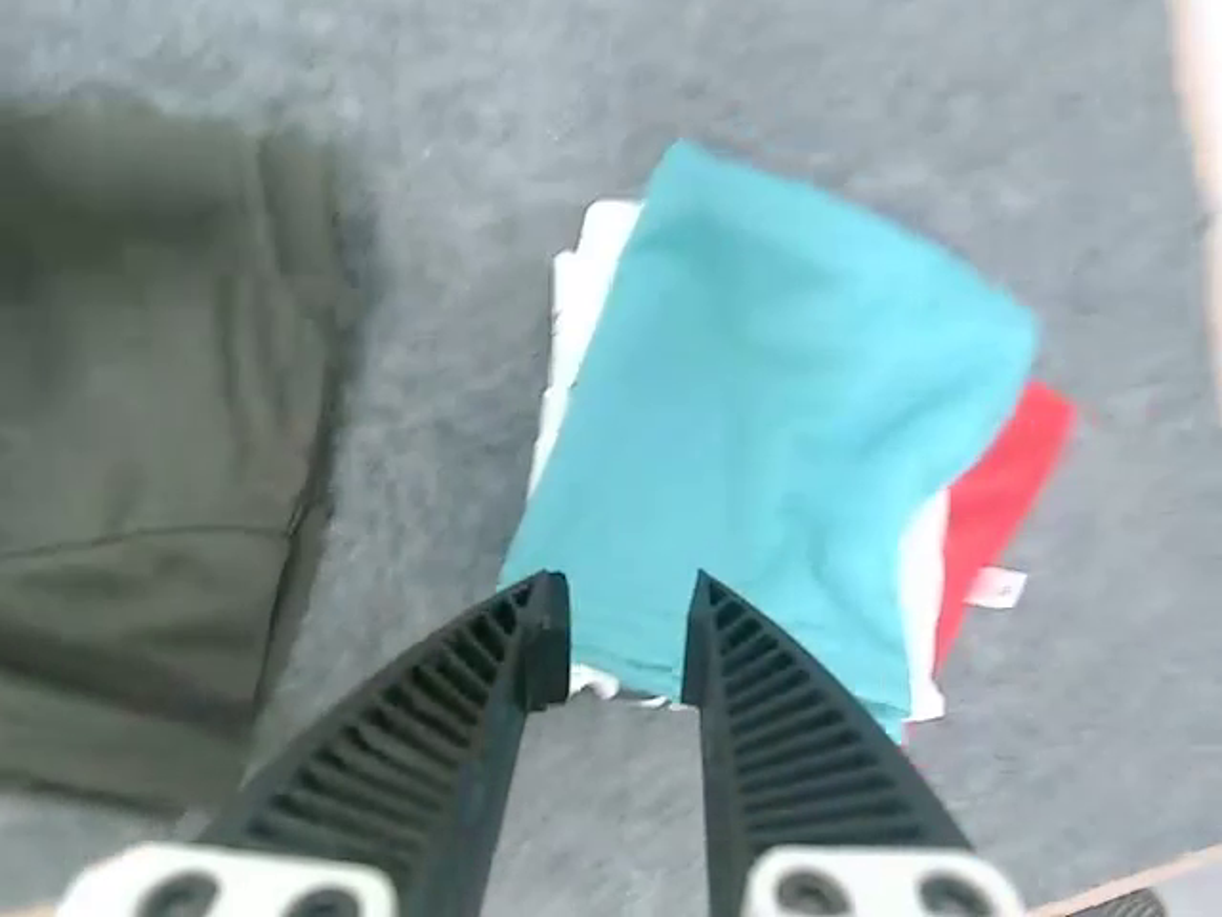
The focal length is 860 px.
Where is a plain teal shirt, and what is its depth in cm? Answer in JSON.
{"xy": [783, 402], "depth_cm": 27.8}
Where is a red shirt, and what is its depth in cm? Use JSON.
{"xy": [1003, 486], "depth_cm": 31.2}
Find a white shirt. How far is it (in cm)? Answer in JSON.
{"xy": [568, 308], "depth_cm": 30.1}
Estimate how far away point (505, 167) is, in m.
0.311
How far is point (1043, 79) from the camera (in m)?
0.390
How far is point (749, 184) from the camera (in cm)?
27.3
